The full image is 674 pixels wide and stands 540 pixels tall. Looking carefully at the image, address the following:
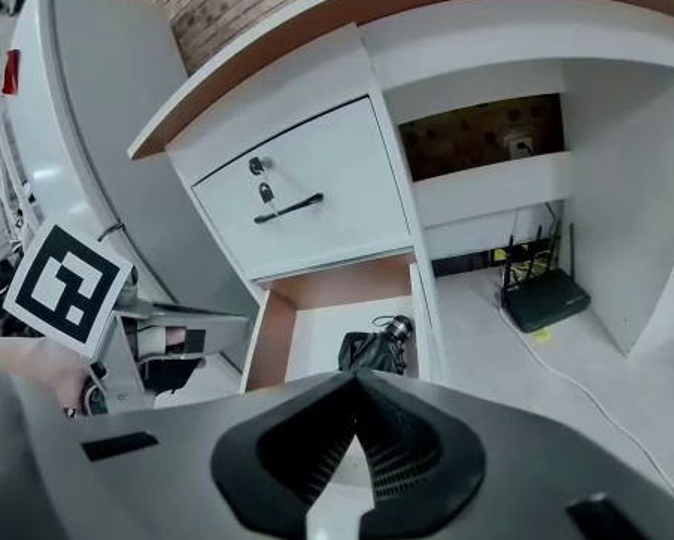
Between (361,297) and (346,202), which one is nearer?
(346,202)

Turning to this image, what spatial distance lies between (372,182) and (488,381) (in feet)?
1.91

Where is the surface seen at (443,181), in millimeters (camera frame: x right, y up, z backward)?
(301, 253, -570)

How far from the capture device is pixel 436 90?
44.4 cm

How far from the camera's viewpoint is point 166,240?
0.55 metres

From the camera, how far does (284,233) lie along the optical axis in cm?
32.4

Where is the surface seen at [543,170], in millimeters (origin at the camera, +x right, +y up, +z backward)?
(586, 283, -459)

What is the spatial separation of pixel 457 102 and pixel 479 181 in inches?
8.92

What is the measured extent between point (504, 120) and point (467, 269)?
559 millimetres

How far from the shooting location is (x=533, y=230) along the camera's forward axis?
2.079 feet

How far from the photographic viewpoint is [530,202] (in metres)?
0.52

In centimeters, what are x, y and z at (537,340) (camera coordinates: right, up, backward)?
(55.0, -20.5, -47.6)

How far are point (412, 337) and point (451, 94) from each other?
23.25 inches

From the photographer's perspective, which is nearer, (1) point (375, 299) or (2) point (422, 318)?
(2) point (422, 318)

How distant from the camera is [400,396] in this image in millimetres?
80

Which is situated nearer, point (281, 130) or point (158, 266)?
point (281, 130)

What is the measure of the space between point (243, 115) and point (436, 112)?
0.50 m

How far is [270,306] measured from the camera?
0.42 meters

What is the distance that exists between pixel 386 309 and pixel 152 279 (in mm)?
573

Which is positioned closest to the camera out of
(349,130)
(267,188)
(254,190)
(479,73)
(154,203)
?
(349,130)

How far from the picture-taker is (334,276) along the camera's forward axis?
1.217ft

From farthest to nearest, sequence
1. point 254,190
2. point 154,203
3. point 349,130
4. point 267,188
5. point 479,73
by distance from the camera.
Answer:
point 154,203, point 479,73, point 254,190, point 267,188, point 349,130

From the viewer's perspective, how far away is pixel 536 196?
1.658 ft
